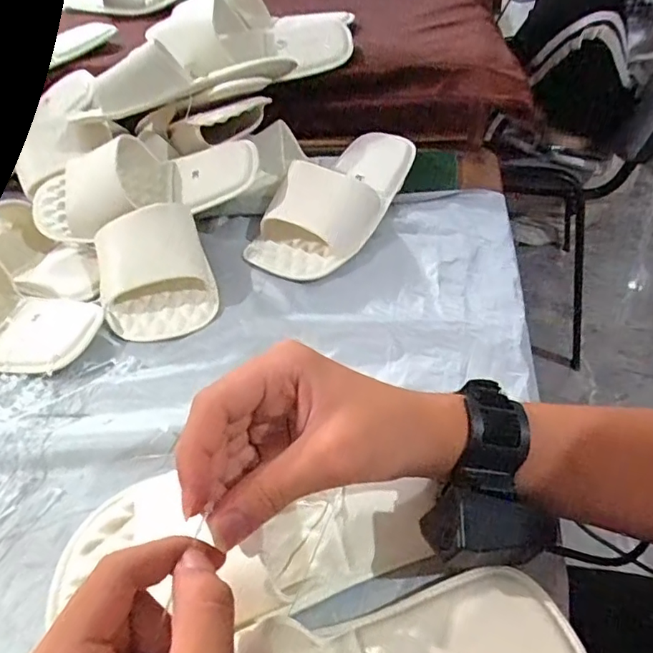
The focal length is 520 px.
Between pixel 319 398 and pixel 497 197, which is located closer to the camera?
pixel 319 398

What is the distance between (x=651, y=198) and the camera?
1.70 meters

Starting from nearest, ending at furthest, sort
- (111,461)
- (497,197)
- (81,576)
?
(81,576)
(111,461)
(497,197)

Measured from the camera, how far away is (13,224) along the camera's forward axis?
0.58 m

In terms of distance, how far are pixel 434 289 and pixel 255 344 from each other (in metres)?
0.17

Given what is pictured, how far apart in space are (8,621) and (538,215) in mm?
1589

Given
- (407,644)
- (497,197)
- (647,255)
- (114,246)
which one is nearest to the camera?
(407,644)

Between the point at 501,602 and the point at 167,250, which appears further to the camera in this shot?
the point at 167,250

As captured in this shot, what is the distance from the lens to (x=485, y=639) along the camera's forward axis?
0.26 metres

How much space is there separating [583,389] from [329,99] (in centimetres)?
93.4

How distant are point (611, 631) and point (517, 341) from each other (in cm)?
21.4

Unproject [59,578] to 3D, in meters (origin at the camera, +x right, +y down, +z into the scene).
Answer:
(-0.152, 0.143, 0.299)

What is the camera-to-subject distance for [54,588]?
29.4 centimetres

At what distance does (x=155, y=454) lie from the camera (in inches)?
13.91

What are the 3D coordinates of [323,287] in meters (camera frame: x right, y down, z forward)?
(-0.002, -0.035, 0.470)

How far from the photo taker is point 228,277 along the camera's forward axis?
0.49 m

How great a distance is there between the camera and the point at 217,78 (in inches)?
20.84

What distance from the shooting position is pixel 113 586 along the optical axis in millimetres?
197

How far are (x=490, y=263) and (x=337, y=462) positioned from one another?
32.0cm

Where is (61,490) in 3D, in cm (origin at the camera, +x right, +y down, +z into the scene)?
(-17.7, 10.9, 35.0)

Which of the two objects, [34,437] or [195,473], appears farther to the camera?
[34,437]

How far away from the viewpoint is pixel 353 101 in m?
0.63

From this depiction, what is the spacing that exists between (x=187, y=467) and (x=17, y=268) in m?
0.40
